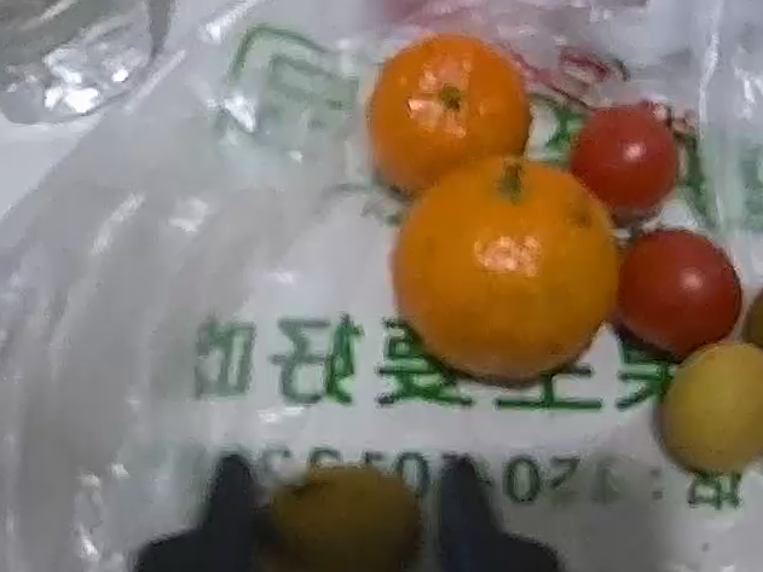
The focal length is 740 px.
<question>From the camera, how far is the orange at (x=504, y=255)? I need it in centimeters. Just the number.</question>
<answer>12.8</answer>
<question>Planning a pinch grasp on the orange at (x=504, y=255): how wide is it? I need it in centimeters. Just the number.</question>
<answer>4.2</answer>
